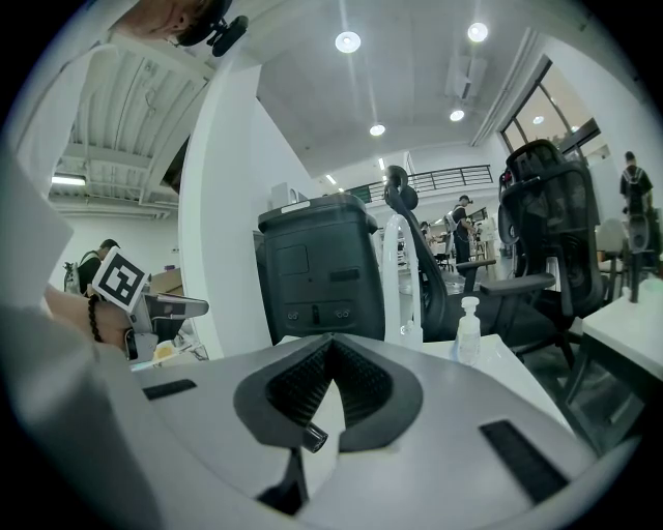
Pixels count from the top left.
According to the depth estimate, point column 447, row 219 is 3.24 m from the camera.
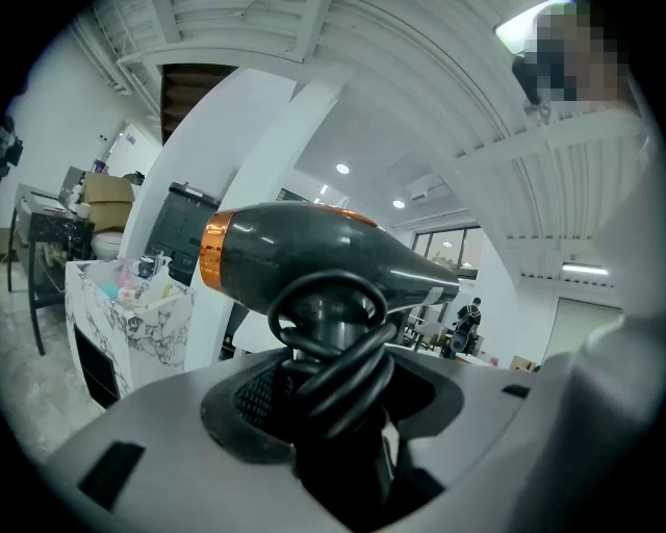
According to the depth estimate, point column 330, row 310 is 0.10 m from the camera.
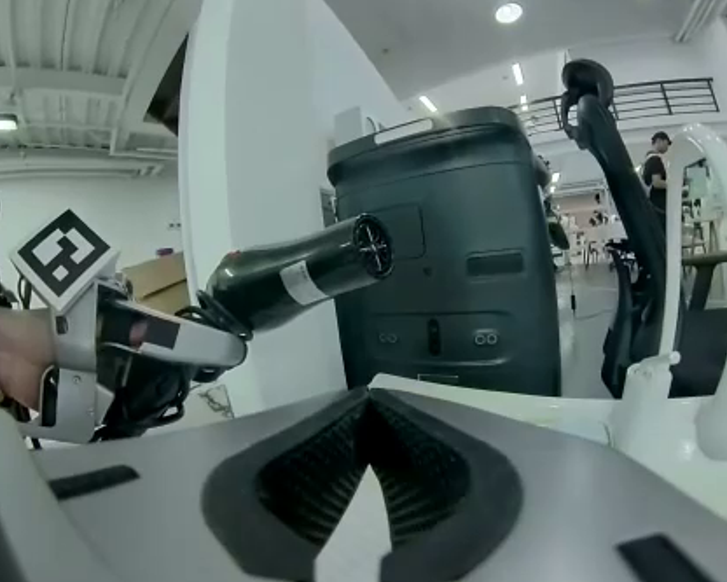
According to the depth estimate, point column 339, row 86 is 2.15 m from the camera.
